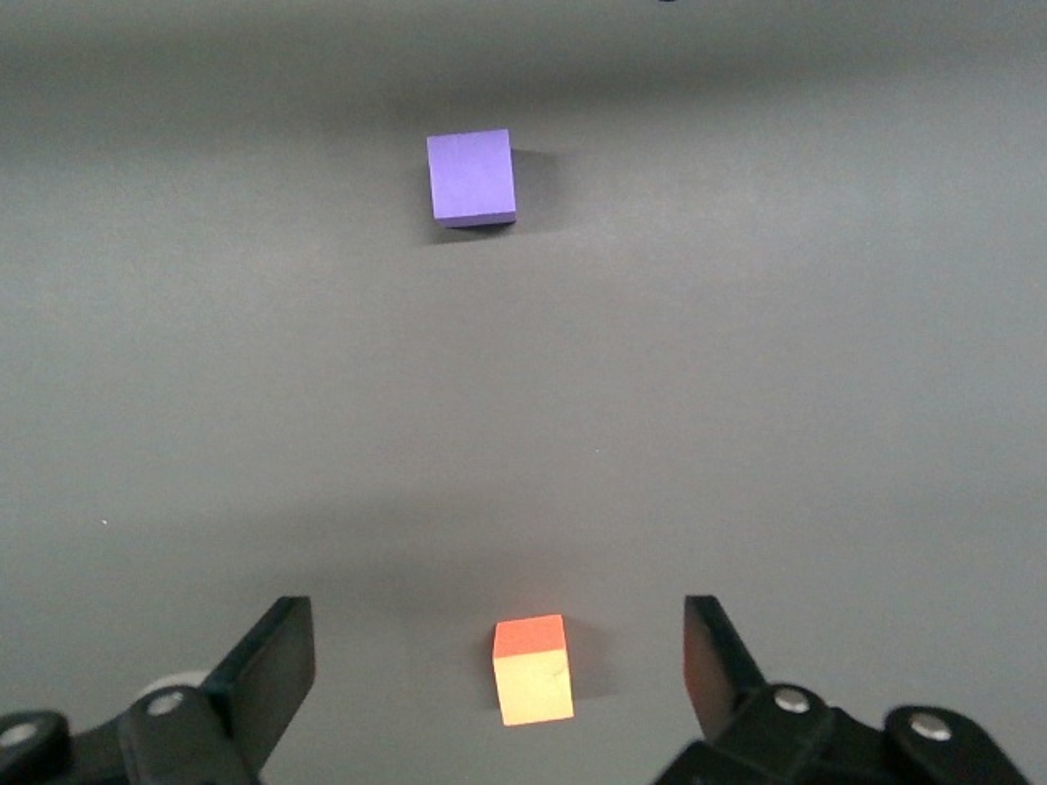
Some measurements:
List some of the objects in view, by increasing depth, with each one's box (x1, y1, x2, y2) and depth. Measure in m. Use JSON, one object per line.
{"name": "purple cube", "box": [427, 129, 515, 227], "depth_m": 0.469}
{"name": "orange cube", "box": [492, 615, 574, 726], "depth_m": 0.526}

